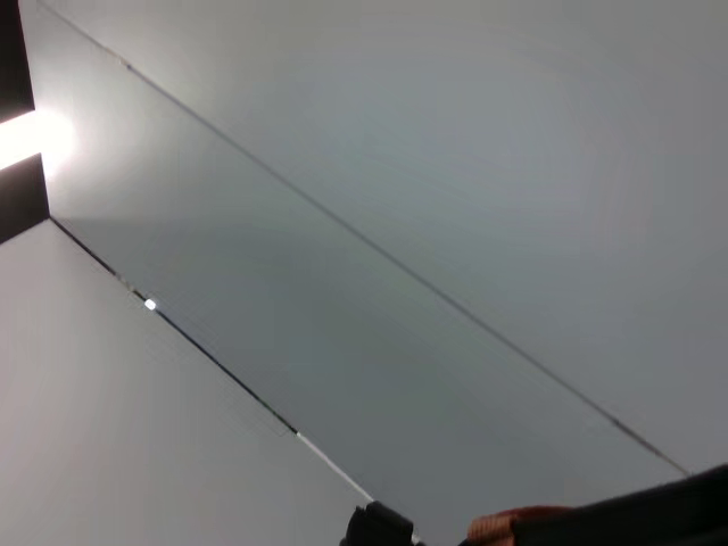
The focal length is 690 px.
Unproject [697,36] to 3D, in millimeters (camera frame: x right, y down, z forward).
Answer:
(210, -153, 447)

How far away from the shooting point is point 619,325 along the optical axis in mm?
594

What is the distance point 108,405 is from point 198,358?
0.14 metres

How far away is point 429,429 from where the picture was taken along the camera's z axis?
0.82 m

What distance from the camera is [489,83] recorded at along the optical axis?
1.803ft

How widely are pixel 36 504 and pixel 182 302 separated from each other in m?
0.32

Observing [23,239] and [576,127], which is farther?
[23,239]

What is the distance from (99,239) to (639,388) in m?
0.83

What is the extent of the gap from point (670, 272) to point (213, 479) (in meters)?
0.65

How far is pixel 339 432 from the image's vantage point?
0.94 metres

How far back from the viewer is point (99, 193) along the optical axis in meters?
1.02

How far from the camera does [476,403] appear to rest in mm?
751

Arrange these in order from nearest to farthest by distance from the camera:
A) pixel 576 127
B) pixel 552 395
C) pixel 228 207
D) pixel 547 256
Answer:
1. pixel 576 127
2. pixel 547 256
3. pixel 552 395
4. pixel 228 207

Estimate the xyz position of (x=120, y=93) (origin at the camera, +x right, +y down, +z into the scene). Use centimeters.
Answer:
(-31.3, -22.5, 86.5)

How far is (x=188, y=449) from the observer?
952 millimetres

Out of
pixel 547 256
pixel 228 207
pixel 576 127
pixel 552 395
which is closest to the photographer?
pixel 576 127

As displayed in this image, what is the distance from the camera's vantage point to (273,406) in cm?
100.9

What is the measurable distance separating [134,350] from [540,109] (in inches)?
29.02

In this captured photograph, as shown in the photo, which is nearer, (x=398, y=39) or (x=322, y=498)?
(x=398, y=39)

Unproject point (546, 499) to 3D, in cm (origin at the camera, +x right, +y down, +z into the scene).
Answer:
(19.1, 24.6, 75.7)

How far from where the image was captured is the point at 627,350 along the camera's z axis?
1.975ft

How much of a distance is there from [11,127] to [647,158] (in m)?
2.22

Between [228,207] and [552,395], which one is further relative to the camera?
[228,207]
